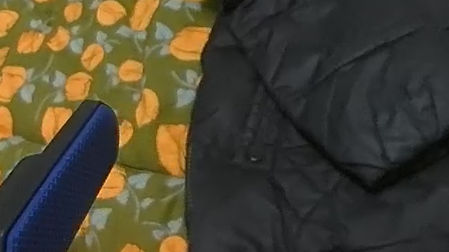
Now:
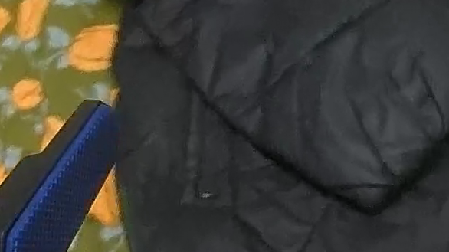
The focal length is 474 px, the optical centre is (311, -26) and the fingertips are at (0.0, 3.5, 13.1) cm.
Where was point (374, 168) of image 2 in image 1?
[376, 153]
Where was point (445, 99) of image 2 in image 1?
[443, 111]
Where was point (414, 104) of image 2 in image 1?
[418, 111]
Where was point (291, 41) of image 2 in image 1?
[337, 53]
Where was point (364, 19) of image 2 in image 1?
[396, 43]
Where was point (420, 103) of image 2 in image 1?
[422, 110]
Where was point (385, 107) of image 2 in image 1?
[395, 110]
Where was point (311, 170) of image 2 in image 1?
[330, 150]
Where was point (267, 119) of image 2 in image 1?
[307, 108]
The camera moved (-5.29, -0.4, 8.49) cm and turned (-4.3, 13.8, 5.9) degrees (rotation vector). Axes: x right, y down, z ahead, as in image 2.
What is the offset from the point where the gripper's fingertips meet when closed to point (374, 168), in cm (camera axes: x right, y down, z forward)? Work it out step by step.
Same point in image 1: (376, 153)
Lens distortion: large, but it has little effect on this depth
Without the rotation = (376, 153) rotated by (4.3, -13.8, -5.9) degrees = (277, 111)
Shift in x = 277 - 374 = -97 px
Pixels from centre = 277 - 311 = -34 px
Depth = (focal length × move right - pixels from centre × move ahead) / shift = (474 × (-5.29) - (-34) × 8.49) / (-97) = (-2507.46 - (-288.66)) / (-97) = -2218.8 / (-97) = 22.9 cm
Right of the camera ≈ 3.3 cm
Down from the camera ≈ 10.0 cm
From the fingertips = (right, down, depth) - fingertips = (3.3, 10.0, 22.9) - (0.0, 3.5, 13.1) = (3.3, 6.5, 9.8) cm
Is that point where the fingertips would close? no
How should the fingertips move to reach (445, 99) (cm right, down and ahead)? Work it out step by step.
Same point in image 1: (443, 111)
Lens distortion: large, but it has little effect on this depth
Without the rotation = (443, 111) rotated by (4.3, -13.8, -5.9) degrees = (335, 61)
Shift in x = 335 - 445 = -110 px
Pixels from centre = 335 - 311 = 24 px
Depth = (focal length × move right - pixels from centre × move ahead) / shift = (474 × (-5.29) - 24 × 8.49) / (-110) = (-2507.46 - 203.76) / (-110) = -2711.22 / (-110) = 24.6 cm
Right of the camera ≈ 7.4 cm
Down from the camera ≈ 6.9 cm
From the fingertips = (right, down, depth) - fingertips = (7.4, 6.9, 24.6) - (0.0, 3.5, 13.1) = (7.4, 3.4, 11.5) cm
Is that point where the fingertips would close? no
